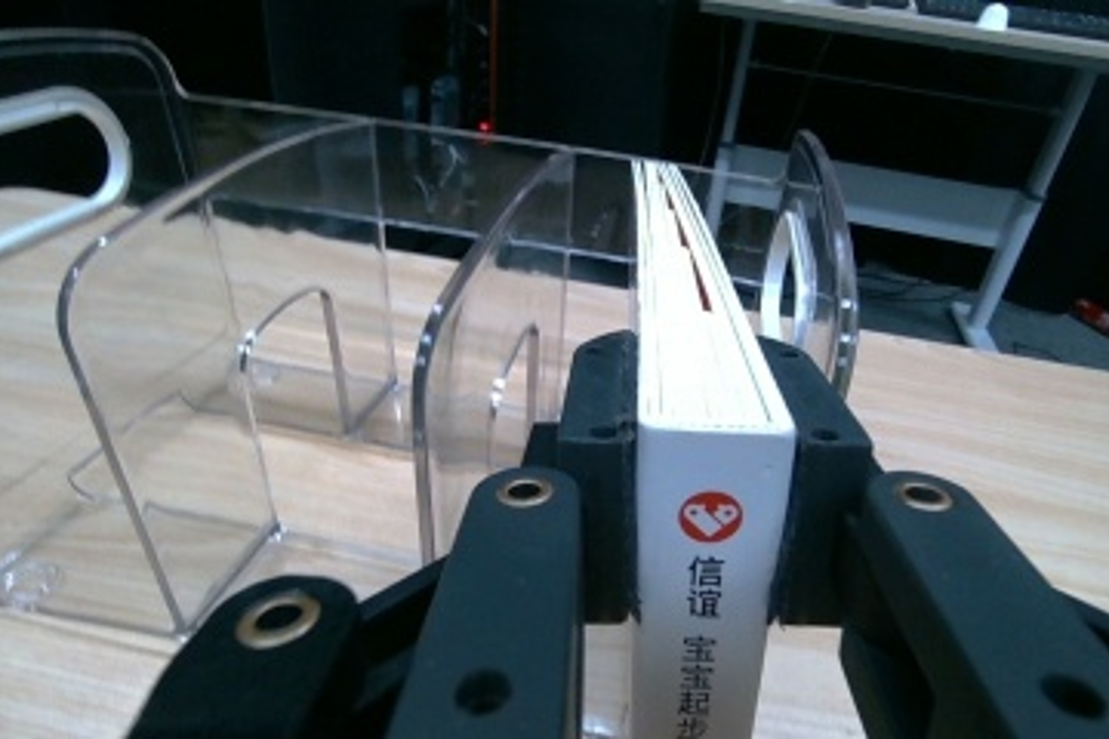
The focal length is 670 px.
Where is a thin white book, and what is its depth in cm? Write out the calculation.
Position in the image: (703, 417)
Opposite edges: (636, 449), (793, 449)
Size in the image = 793 - 636 = 157 px
Physical size ≈ 1.7 cm
Depth = focal length * physical size / size in the image = 670 * 1.7 / 157 = 7.3 cm
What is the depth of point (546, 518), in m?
0.068
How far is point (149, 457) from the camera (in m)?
0.171
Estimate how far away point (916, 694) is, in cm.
6.6
